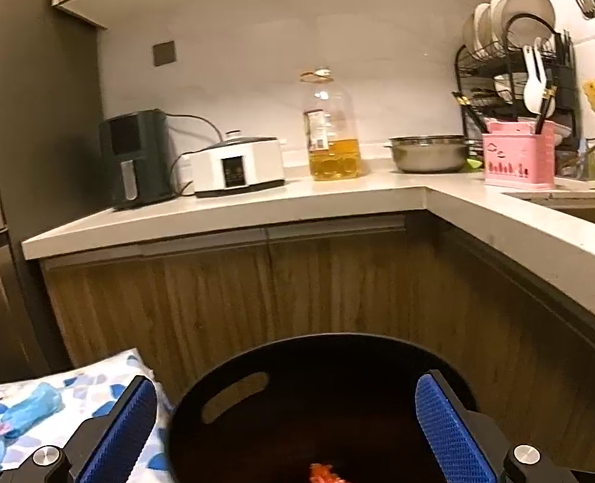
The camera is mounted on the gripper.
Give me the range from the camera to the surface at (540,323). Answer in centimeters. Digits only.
36.8

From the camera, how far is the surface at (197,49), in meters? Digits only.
1.222

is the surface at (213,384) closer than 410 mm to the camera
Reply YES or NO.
YES

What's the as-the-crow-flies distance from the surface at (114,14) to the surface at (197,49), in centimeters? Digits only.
36.1

